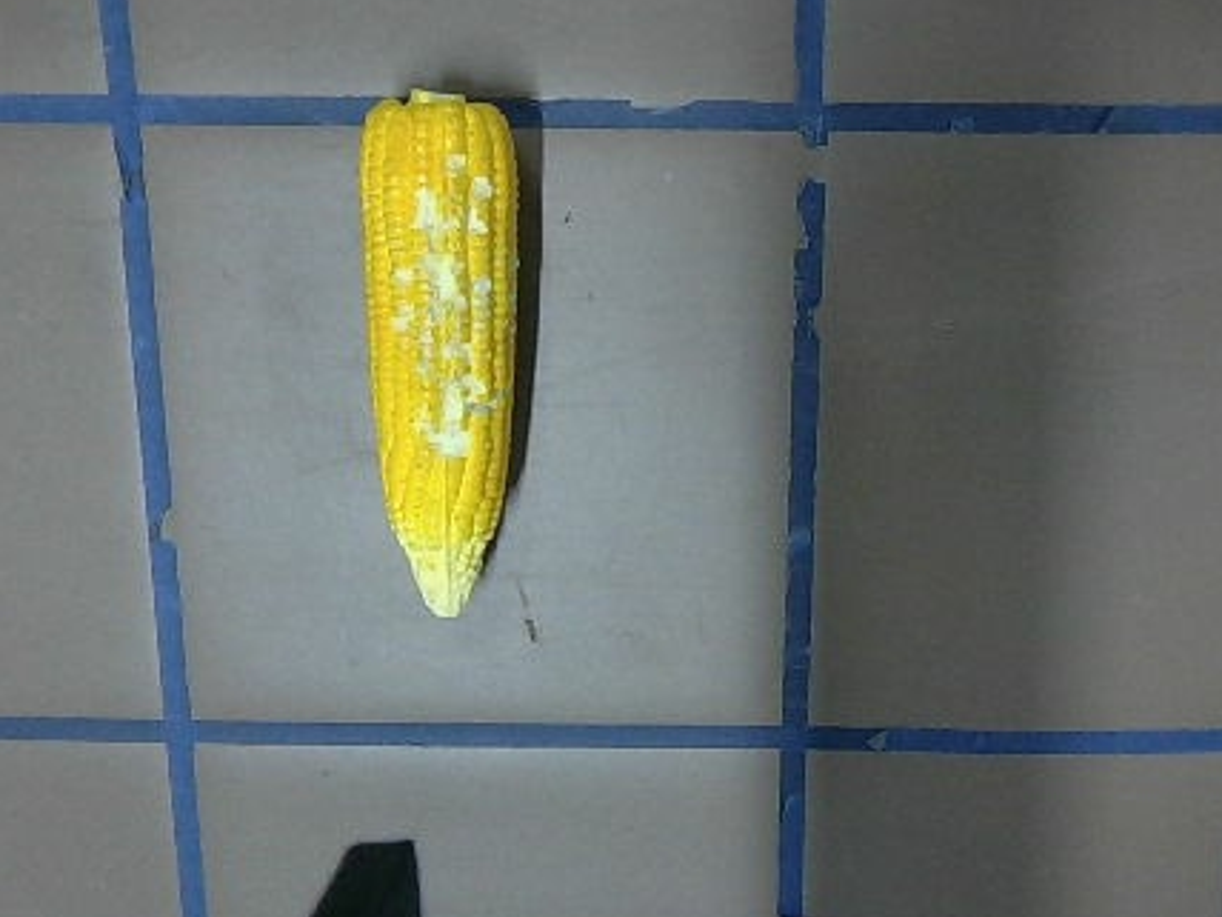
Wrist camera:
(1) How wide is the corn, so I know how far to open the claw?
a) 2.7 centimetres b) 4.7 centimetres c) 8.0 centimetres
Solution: b) 4.7 centimetres
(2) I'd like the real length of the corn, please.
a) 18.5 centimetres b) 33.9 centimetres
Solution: a) 18.5 centimetres
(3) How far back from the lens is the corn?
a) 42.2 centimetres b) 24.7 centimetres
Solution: a) 42.2 centimetres
